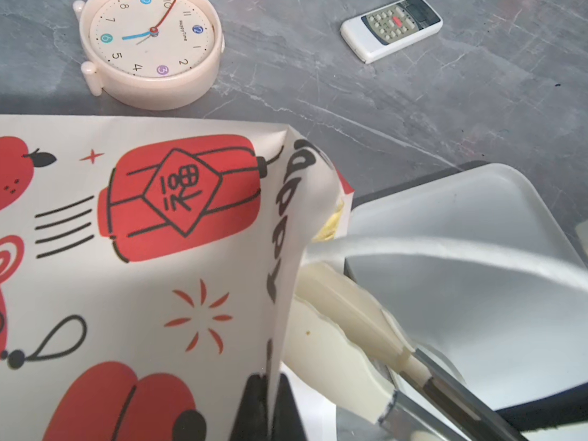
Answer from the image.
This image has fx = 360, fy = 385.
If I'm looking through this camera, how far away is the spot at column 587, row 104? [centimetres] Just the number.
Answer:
46.3
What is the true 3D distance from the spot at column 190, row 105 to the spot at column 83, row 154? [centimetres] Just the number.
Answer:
13.6
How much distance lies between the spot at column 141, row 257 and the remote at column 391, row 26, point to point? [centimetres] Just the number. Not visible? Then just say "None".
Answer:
37.2
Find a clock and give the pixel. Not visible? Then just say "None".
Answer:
column 150, row 39
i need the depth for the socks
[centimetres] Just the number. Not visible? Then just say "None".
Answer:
None
